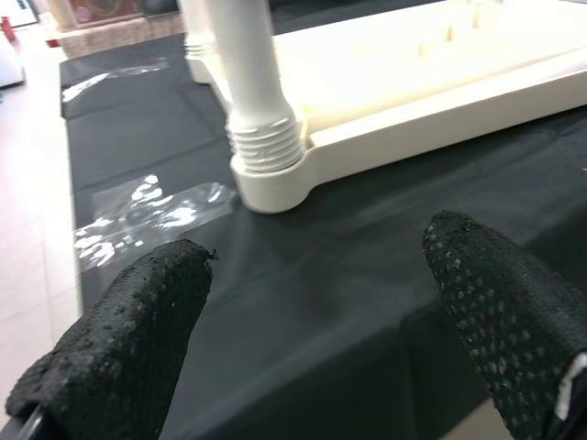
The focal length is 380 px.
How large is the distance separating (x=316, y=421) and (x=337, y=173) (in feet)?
0.50

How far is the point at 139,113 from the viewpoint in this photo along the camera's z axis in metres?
0.40

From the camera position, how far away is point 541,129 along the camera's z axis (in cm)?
29.0

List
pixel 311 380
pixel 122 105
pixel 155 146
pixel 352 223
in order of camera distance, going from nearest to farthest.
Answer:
pixel 311 380 < pixel 352 223 < pixel 155 146 < pixel 122 105

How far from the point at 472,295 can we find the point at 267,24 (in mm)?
170

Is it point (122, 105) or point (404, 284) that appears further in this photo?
point (122, 105)

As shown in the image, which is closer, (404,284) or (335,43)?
(404,284)

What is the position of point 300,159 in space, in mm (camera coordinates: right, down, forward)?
(1, -38, 232)

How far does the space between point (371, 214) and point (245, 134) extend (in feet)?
0.31

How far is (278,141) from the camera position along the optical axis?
21.5cm

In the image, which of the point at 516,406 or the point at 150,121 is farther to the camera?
the point at 150,121

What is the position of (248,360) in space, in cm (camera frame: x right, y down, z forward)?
(-2.4, 6.6, 17.6)

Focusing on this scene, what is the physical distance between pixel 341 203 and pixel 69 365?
0.684 feet

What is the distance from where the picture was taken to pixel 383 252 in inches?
8.55

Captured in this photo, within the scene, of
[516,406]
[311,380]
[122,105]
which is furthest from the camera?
[122,105]

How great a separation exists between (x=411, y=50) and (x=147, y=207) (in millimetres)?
304

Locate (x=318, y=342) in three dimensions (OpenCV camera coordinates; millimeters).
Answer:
(10, 59, 180)

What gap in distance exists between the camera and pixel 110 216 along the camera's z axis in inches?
10.52

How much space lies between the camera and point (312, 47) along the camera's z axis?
0.40 meters

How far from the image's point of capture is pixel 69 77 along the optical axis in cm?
52.6

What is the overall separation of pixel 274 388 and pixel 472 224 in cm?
12.1

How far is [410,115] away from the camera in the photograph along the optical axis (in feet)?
0.83

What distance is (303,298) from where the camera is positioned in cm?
20.0
